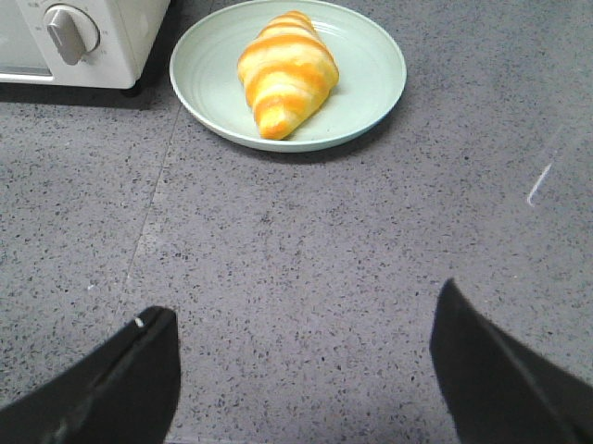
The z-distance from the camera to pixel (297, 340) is 11 inches.
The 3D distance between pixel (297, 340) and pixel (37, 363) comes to 6 inches.
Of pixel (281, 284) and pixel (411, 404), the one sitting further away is pixel (281, 284).
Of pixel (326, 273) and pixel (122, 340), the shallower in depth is pixel (122, 340).
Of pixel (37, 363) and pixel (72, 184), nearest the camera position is pixel (37, 363).
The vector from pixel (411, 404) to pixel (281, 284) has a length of 4 inches.
